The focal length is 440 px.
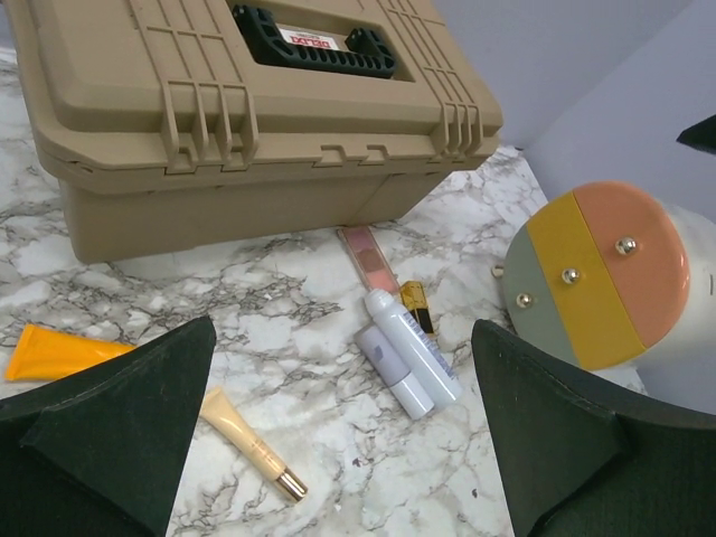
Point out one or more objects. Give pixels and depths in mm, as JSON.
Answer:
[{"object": "orange tube", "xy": [57, 349], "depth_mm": 351}, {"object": "tan tube", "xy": [250, 441], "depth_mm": 389}]

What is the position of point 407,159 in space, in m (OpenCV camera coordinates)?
(0.044, -0.111, 0.424)

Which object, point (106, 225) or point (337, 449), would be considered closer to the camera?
point (106, 225)

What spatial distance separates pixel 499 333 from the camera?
0.124 meters

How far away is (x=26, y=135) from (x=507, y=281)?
609mm

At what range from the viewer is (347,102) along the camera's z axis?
355 millimetres

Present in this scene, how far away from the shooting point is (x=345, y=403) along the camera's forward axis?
46.8 cm

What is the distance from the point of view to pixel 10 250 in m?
0.380

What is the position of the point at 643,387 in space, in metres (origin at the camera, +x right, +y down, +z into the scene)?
(0.495, 0.200, 0.761)

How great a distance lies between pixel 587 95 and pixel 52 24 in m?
0.892

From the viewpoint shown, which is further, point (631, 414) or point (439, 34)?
point (439, 34)

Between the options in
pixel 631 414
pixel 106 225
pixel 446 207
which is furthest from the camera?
pixel 446 207

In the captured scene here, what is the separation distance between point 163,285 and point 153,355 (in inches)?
13.96

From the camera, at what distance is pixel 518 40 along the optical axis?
2.248 ft

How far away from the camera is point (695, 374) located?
0.715 metres

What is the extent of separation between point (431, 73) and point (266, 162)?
0.218m

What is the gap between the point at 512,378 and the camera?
110 mm

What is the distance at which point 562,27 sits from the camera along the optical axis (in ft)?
2.255
